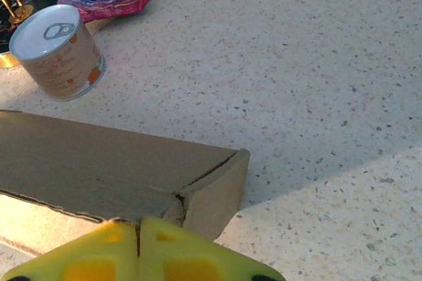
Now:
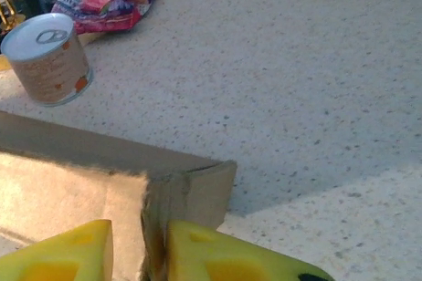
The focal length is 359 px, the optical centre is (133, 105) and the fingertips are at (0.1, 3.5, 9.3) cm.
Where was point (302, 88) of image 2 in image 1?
[326, 64]
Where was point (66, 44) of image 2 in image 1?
[73, 37]
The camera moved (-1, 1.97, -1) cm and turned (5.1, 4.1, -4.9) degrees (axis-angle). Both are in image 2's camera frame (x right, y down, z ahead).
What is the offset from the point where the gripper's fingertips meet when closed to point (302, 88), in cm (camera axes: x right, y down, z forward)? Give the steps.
In image 1: (326, 64)
Lens distortion: small
Corrected for the turn = (326, 64) rotated by (-5.1, -4.1, 4.9) degrees = (295, 112)
Disparity in y = 112 - 88 = 24 px
Pixels from centre = 112 - 105 = 7 px
Depth = (focal length * move down - pixels from centre * move ahead) / disparity = (359 * 1.97 - 7 * (-1)) / 24 = (707.23 - (-7)) / 24 = 714.23 / 24 = 29.8 cm
Right of the camera = (x - centre x) * depth / focal length = (302 - 133) * 29.8 / 359 = 14.0 cm
Down from the camera = (y - centre y) * depth / focal length = (88 - 105) * 29.8 / 359 = -1.4 cm
From the fingertips = (right, down, depth) - fingertips = (14.0, -1.4, 29.8) - (0.1, 3.5, 9.3) = (13.9, -4.9, 20.5) cm
Between the fingers? no
